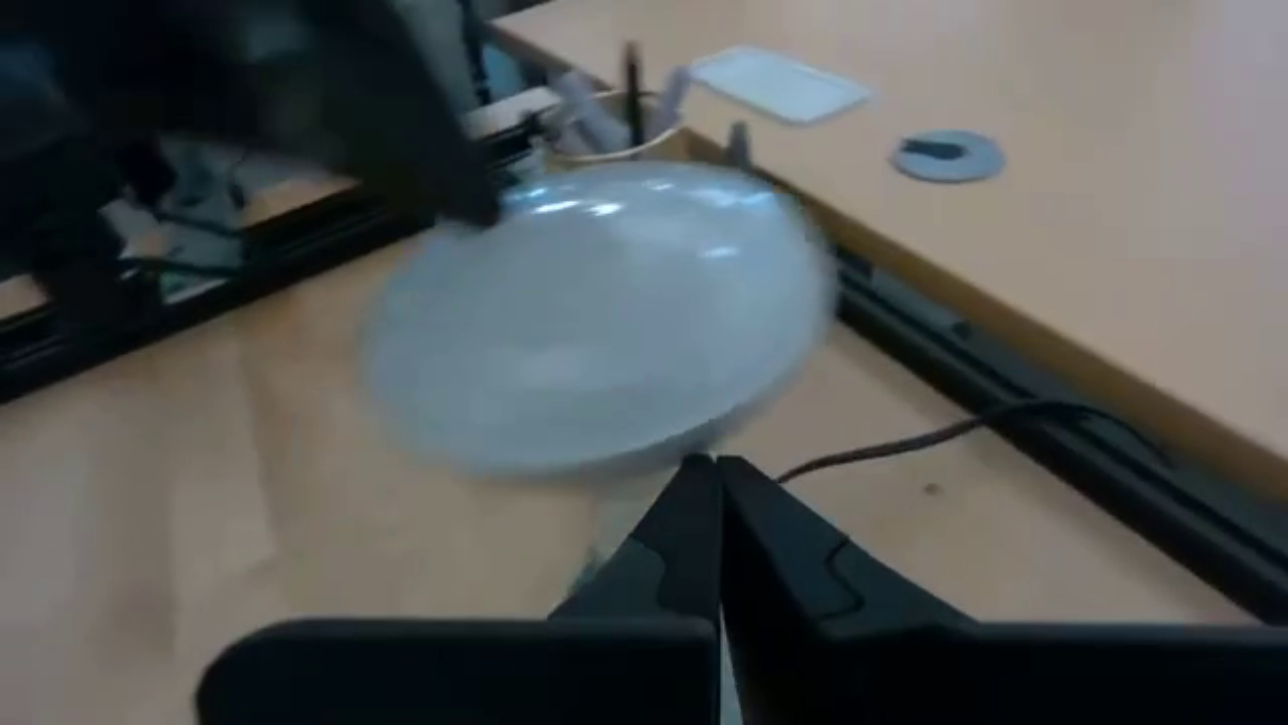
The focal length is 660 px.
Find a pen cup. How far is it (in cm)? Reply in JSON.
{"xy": [665, 148], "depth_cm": 33.3}
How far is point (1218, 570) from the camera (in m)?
0.23
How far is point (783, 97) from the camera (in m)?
0.56
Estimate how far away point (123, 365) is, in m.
0.42
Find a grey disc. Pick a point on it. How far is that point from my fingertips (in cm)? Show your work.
Where the fingertips would meet: at (715, 476), depth ≈ 10.9 cm
Grey disc: at (946, 158), depth ≈ 46.1 cm
Forward = object depth − fingertip depth = 46.1 − 10.9 = 35.2 cm
Right of the fingertips ≈ 19.8 cm
Down from the fingertips ≈ -16.5 cm
Distance = √(forward² + right² + down²) = √(35.2² + 19.8² + (-16.5)²) = 43.6 cm
